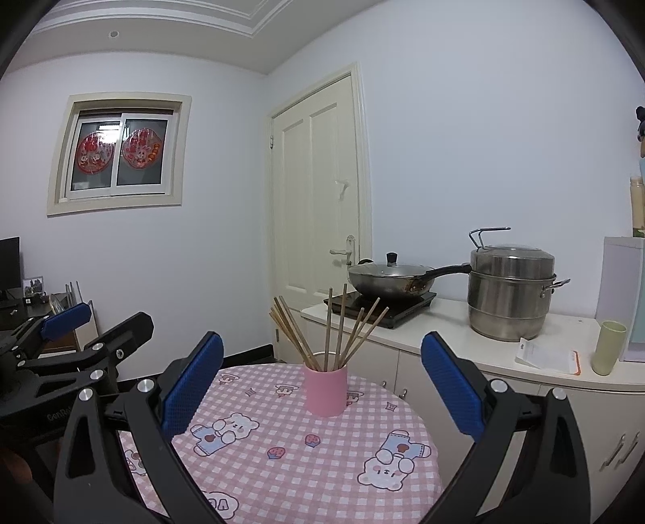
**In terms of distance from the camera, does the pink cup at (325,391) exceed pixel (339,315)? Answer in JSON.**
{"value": false}

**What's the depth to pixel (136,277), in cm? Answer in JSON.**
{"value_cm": 127.0}

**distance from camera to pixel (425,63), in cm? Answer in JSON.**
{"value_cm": 81.4}

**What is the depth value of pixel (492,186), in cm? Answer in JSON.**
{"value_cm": 74.0}

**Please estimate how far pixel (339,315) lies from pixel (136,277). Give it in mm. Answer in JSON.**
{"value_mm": 1321}

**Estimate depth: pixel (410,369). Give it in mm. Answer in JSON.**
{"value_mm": 552}

